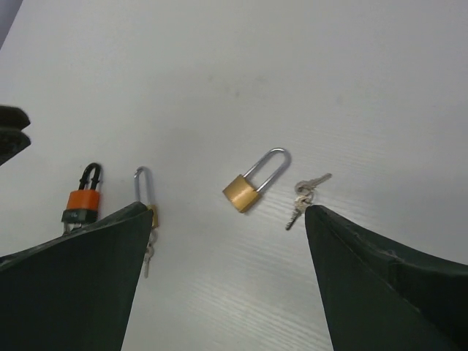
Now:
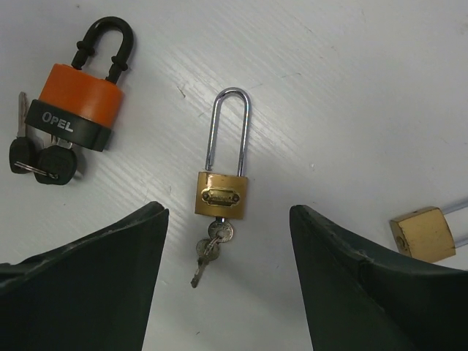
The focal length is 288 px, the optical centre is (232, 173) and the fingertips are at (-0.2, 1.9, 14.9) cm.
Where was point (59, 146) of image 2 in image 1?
[77, 227]
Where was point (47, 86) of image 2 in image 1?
[68, 202]
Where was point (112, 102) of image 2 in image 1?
[94, 197]
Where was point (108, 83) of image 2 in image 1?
[91, 190]
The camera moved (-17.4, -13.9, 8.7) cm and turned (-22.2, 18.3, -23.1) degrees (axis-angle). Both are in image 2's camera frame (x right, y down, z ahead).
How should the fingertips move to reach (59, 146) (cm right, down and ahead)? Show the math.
Match in image 1: (77, 227)
Lens distortion: small
With the camera's turn undone = (77, 227) rotated by (22.2, -18.3, 23.1) degrees = (-72, 2)
Shift in y = 2 − 146 = -144 px
Pixels from centre = 2 − 173 = -171 px
Depth = (focal length × move down − pixels from centre × move ahead) / shift = (288 × (-13.9) − (-171) × 8.7) / (-144) = (-4003.2 − (-1487.7)) / (-144) = -2515.5 / (-144) = 17.5 cm
Right of the camera ≈ -10.7 cm
Down from the camera ≈ -1.6 cm
Offset = (right, down, depth) − fingertips = (-10.7, -1.6, 17.5) − (-0.2, 1.9, 14.9) = (-10.5, -3.5, 2.6) cm
Between the fingers? no
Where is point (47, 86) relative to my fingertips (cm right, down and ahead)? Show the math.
Match in image 1: (68, 202)
Lens distortion: small
With the camera's turn undone = (68, 202) rotated by (22.2, -18.3, 23.1) degrees = (-84, -41)
Shift in x = -84 − 47 = -131 px
Pixels from centre = -84 − 232 = -316 px
Depth = (focal length × move right − pixels from centre × move ahead) / shift = (288 × (-17.4) − (-316) × 8.7) / (-131) = (-5011.2 − (-2749.2)) / (-131) = -2262 / (-131) = 17.3 cm
Right of the camera = (x − centre x) × depth / focal length = (47 − 232) × 17.3 / 288 = -11.1 cm
Down from the camera = (y − centre y) × depth / focal length = (86 − 173) × 17.3 / 288 = -5.2 cm
Offset = (right, down, depth) − fingertips = (-11.1, -5.2, 17.3) − (-0.2, 1.9, 14.9) = (-10.9, -7.1, 2.4) cm
Between the fingers? no
